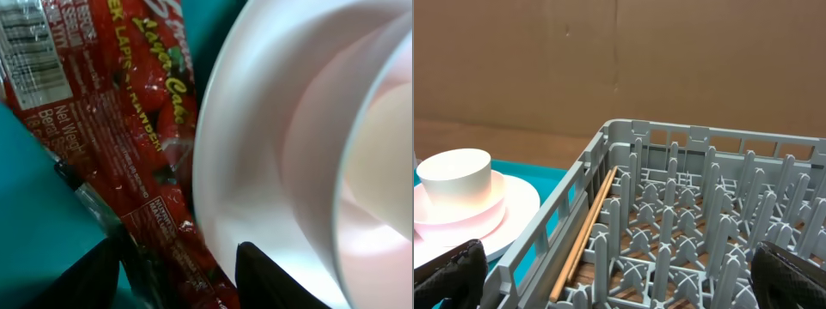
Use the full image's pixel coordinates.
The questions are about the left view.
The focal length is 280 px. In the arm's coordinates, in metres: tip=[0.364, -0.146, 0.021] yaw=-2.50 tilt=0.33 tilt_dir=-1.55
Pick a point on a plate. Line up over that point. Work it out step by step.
Plate: at (247, 197)
Going straight down, the gripper lands at: (175, 253)
Gap right in the picture ≈ 0.032 m
Gap up in the picture ≈ 0.013 m
Picture right, in the arm's axes = (cos(yaw), sin(yaw)) = (cos(-2.50), sin(-2.50)) = (-0.801, -0.598)
Picture up, in the arm's axes = (-sin(yaw), cos(yaw)) = (0.598, -0.801)
Move = gap right * picture right + gap up * picture up = 0.032 * (-0.801, -0.598) + 0.013 * (0.598, -0.801) = (-0.018, -0.030) m
New position = tip + move = (0.364, -0.146) + (-0.018, -0.030) = (0.346, -0.176) m
Distance to move = sqrt((-0.018)^2 + (-0.030)^2) = 0.035 m
Lined up to begin with (within 0.02 m)? 0.035 >= 0.02, so no
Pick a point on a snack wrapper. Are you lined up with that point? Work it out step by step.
Snack wrapper: at (148, 163)
Going straight down, the gripper lands at: (175, 253)
Gap right in the picture ≈ -0.008 m
Gap up in the picture ≈ 0.031 m
Picture right, in the arm's axes = (cos(yaw), sin(yaw)) = (cos(-2.50), sin(-2.50)) = (-0.801, -0.598)
Picture up, in the arm's axes = (-sin(yaw), cos(yaw)) = (0.598, -0.801)
Move = gap right * picture right + gap up * picture up = -0.008 * (-0.801, -0.598) + 0.031 * (0.598, -0.801) = (0.025, -0.020) m
New position = tip + move = (0.364, -0.146) + (0.025, -0.020) = (0.389, -0.166) m
Distance to move = sqrt(0.025^2 + (-0.020)^2) = 0.032 m
Lined up (within 0.02 m)? 0.032 >= 0.02, so no
